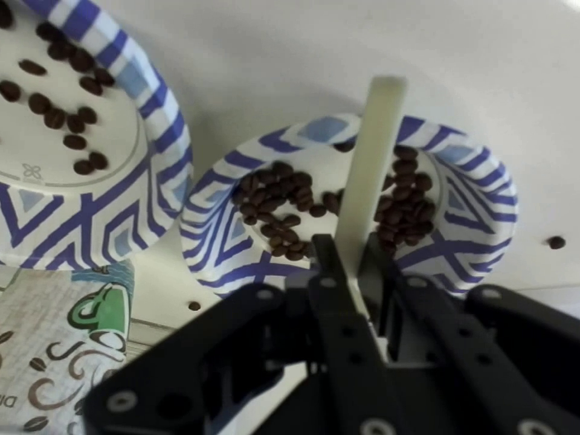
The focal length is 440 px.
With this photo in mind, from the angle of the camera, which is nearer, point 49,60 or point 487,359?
point 487,359

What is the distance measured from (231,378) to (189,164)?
0.08 m

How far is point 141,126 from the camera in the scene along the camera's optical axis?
7.17 inches

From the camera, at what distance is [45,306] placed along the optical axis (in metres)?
0.19

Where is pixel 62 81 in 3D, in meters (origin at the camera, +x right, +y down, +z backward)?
(-0.091, -0.055, -0.173)

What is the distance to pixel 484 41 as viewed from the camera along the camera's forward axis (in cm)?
17.1

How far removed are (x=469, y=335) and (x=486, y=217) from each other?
12.1 cm

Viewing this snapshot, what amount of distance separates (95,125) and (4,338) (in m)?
0.10

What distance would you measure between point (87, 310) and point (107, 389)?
0.13 meters

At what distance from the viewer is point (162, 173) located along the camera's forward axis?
159mm

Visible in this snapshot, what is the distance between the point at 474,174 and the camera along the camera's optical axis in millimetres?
180

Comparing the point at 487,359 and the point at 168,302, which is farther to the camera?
the point at 168,302

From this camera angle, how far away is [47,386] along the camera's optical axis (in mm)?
171

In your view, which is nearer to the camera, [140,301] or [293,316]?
[293,316]

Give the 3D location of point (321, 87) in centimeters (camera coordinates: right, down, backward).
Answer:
(1.3, -5.4, -18.4)

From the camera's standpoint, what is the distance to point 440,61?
177 millimetres

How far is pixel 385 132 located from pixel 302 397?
83 mm

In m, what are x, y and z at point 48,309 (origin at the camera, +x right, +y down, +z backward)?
(-0.108, 0.041, -0.192)

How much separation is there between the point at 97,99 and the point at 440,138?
0.446ft

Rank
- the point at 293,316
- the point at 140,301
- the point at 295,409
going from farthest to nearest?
the point at 140,301, the point at 293,316, the point at 295,409

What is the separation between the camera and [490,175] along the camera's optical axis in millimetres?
181

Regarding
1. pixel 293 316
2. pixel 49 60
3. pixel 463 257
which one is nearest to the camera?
pixel 293 316

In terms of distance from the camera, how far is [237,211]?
0.23 meters
